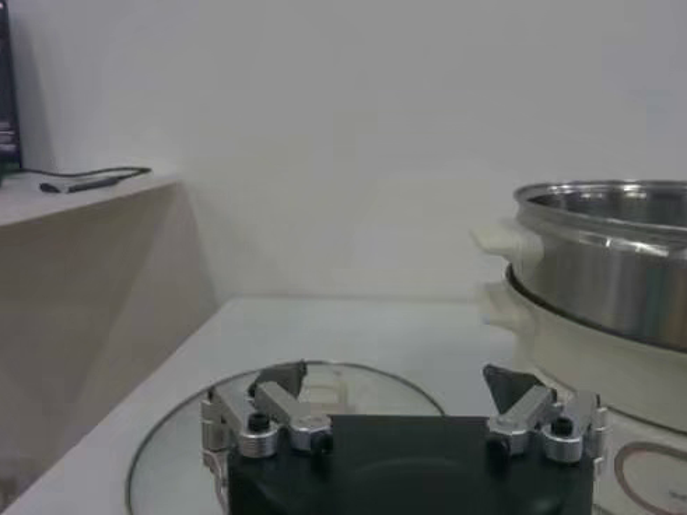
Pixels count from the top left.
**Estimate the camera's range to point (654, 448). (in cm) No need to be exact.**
28 cm, roughly.

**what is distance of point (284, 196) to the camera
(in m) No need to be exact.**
0.74 m.

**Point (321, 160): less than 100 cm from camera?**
Yes.

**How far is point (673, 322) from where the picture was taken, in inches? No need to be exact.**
Depth: 10 in.

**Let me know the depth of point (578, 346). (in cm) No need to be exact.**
About 30 cm from the camera.

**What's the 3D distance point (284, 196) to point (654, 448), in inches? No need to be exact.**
Close to 23 in.

